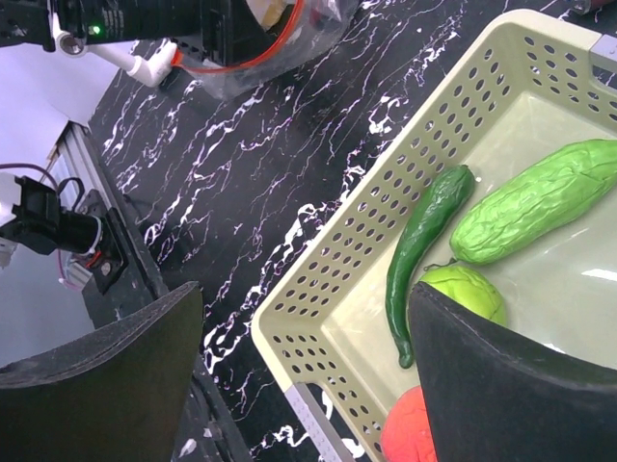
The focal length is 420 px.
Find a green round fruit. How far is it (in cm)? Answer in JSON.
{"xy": [458, 281], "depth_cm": 26.7}
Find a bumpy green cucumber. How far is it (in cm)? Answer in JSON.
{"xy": [551, 192], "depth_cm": 26.2}
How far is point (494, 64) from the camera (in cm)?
28.9
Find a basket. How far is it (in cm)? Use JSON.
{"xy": [611, 281], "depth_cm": 26.7}
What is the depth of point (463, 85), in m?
0.287
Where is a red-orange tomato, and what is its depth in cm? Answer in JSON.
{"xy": [407, 443], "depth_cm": 25.8}
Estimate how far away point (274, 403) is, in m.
0.402
